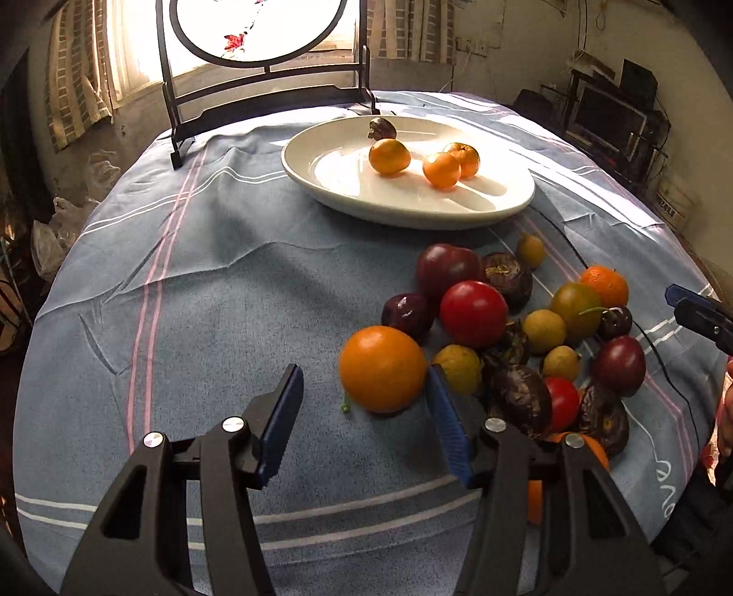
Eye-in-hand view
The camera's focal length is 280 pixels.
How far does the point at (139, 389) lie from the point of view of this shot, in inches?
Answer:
It's 4.9 in away.
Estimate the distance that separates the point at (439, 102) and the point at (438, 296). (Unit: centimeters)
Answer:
They're about 66.6 cm apart.
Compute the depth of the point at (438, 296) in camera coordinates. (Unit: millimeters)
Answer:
Approximately 146 mm.
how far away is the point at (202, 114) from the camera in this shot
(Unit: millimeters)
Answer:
Close to 345 mm.
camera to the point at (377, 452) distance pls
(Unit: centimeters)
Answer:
It's roughly 11.5 cm from the lens.
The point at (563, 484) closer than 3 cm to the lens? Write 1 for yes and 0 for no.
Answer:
0
